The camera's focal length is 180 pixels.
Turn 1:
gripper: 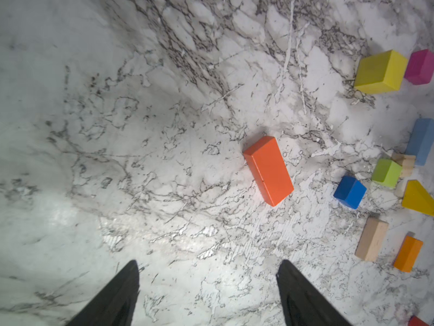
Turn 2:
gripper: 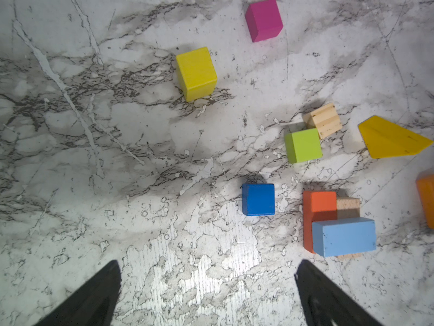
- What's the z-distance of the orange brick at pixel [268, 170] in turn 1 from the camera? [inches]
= 7.0
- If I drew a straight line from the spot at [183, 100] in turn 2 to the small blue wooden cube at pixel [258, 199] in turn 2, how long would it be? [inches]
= 4.8
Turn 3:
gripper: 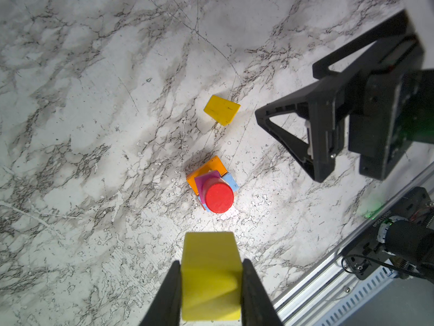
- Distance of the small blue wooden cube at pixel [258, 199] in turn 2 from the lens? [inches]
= 7.2
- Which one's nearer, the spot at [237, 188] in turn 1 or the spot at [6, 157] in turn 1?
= spot at [6, 157] in turn 1
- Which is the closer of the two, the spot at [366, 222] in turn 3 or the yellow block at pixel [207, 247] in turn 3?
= yellow block at pixel [207, 247] in turn 3
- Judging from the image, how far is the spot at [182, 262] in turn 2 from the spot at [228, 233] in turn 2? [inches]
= 2.1
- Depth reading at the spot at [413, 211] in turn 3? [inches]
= 14.5
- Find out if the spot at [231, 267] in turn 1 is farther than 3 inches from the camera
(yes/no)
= yes
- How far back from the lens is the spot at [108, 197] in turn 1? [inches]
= 5.4
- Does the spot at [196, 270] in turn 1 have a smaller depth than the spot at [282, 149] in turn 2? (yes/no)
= yes
